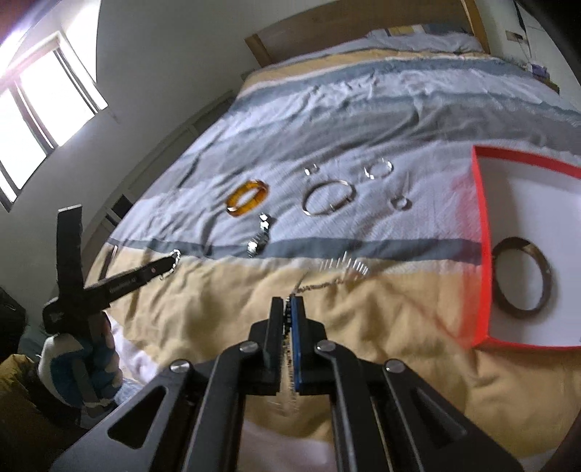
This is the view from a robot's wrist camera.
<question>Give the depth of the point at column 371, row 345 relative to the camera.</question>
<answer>roughly 14.7 cm</answer>
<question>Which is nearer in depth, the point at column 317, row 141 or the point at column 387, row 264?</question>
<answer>the point at column 387, row 264</answer>
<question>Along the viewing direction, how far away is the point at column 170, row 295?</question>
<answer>roughly 29.7 cm</answer>
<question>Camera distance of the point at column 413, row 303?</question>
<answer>roughly 15.2 cm</answer>
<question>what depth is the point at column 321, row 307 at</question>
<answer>roughly 18.5 cm</answer>
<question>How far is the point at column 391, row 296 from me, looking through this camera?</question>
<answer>roughly 16.4 cm</answer>
